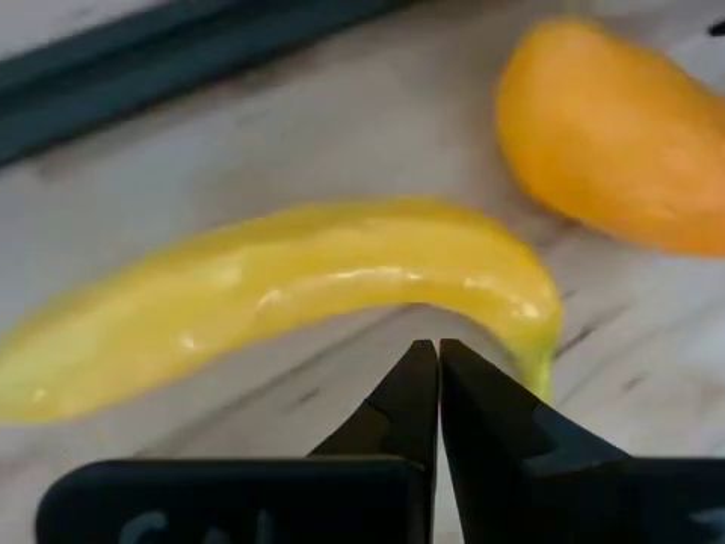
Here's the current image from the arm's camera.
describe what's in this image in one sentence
A wrist camera view of a yellow banana and an orange-yellow fruit, possibly a mango, on a light wood-look surface, with black gripper fingers at the bottom and a dark bar at the top left.
What distance separates the banana located at (266,295) from the camera?
~129 millimetres.
Is the surface at (450,345) nearer the camera than the surface at (627,156), or is it the reverse?
The surface at (450,345).
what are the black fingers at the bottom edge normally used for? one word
Grasping
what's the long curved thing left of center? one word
Banana
